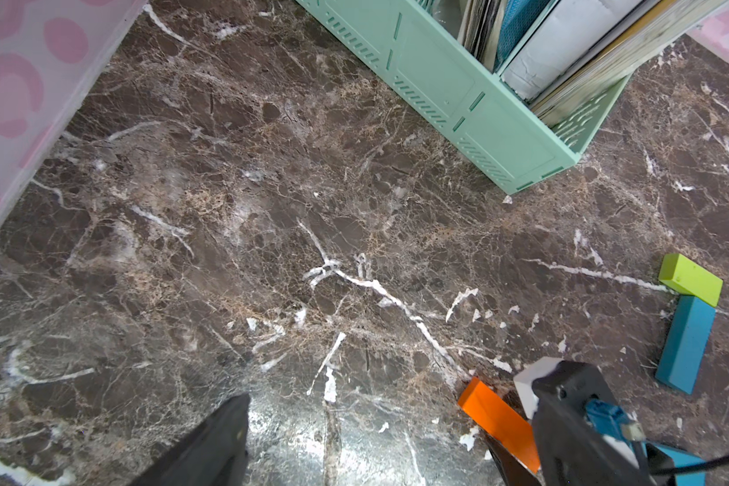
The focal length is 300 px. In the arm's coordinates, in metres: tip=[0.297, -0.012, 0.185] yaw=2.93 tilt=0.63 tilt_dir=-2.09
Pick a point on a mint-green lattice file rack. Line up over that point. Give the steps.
Mint-green lattice file rack: pixel (376, 15)
Going straight down, the gripper lands at: (347, 333)
Gap right in the picture: about 0.011 m
Gap up in the picture: about 0.233 m
Picture right, in the arm's axes = (cos(yaw), sin(yaw)) = (cos(2.93), sin(2.93)) = (-0.978, 0.210)
Picture up, in the arm's axes = (-sin(yaw), cos(yaw)) = (-0.210, -0.978)
Move = gap right * picture right + gap up * picture up = 0.011 * (-0.978, 0.210) + 0.233 * (-0.210, -0.978) = (-0.060, -0.226) m
Goal = tip + move = (0.297, -0.012) + (-0.060, -0.226) = (0.237, -0.238) m
Distance to move = sqrt((-0.060)^2 + (-0.226)^2) = 0.234 m
Already lined up (within 0.02 m)? 0.234 >= 0.02, so no
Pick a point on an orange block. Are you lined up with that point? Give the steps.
Orange block: pixel (497, 418)
Going straight down, the gripper lands at: (347, 333)
Gap right in the picture: about 0.128 m
Gap up in the picture: about -0.069 m
Picture right, in the arm's axes = (cos(yaw), sin(yaw)) = (cos(2.93), sin(2.93)) = (-0.978, 0.210)
Picture up, in the arm's axes = (-sin(yaw), cos(yaw)) = (-0.210, -0.978)
Move = gap right * picture right + gap up * picture up = 0.128 * (-0.978, 0.210) + (-0.069) * (-0.210, -0.978) = (-0.111, 0.094) m
Goal = tip + move = (0.297, -0.012) + (-0.111, 0.094) = (0.186, 0.082) m
Distance to move = sqrt((-0.111)^2 + 0.094^2) = 0.145 m
Lined up (within 0.02 m)? 0.145 >= 0.02, so no
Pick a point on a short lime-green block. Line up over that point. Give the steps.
Short lime-green block: pixel (683, 274)
Going straight down, the gripper lands at: (347, 333)
Gap right in the picture: about 0.344 m
Gap up in the picture: about 0.049 m
Picture right, in the arm's axes = (cos(yaw), sin(yaw)) = (cos(2.93), sin(2.93)) = (-0.978, 0.210)
Picture up, in the arm's axes = (-sin(yaw), cos(yaw)) = (-0.210, -0.978)
Move = gap right * picture right + gap up * picture up = 0.344 * (-0.978, 0.210) + 0.049 * (-0.210, -0.978) = (-0.347, 0.024) m
Goal = tip + move = (0.297, -0.012) + (-0.347, 0.024) = (-0.050, 0.012) m
Distance to move = sqrt((-0.347)^2 + 0.024^2) = 0.348 m
Already lined up (within 0.02 m)? 0.348 >= 0.02, so no
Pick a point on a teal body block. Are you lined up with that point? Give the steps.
Teal body block: pixel (695, 315)
Going straight down, the gripper lands at: (347, 333)
Gap right in the picture: about 0.355 m
Gap up in the picture: about 0.011 m
Picture right, in the arm's axes = (cos(yaw), sin(yaw)) = (cos(2.93), sin(2.93)) = (-0.978, 0.210)
Picture up, in the arm's axes = (-sin(yaw), cos(yaw)) = (-0.210, -0.978)
Move = gap right * picture right + gap up * picture up = 0.355 * (-0.978, 0.210) + 0.011 * (-0.210, -0.978) = (-0.349, 0.064) m
Goal = tip + move = (0.297, -0.012) + (-0.349, 0.064) = (-0.052, 0.052) m
Distance to move = sqrt((-0.349)^2 + 0.064^2) = 0.355 m
Lined up (within 0.02 m)? 0.355 >= 0.02, so no
